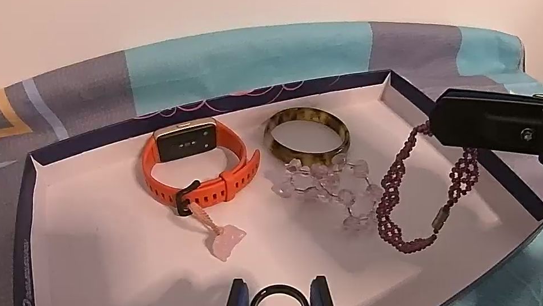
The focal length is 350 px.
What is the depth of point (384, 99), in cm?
30.0
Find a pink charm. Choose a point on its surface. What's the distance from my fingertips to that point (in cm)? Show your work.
Where the fingertips would meet: at (276, 290), depth ≈ 13.1 cm
Pink charm: at (222, 247), depth ≈ 18.1 cm
Ahead = object depth - fingertip depth = 18.1 - 13.1 = 5.0 cm
Right of the fingertips ≈ -2.9 cm
Down from the fingertips ≈ -1.0 cm
Distance = √(ahead² + right² + down²) = √(5.0² + (-2.9)² + (-1.0)²) = 5.9 cm
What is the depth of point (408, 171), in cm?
23.8
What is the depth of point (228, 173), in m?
0.20
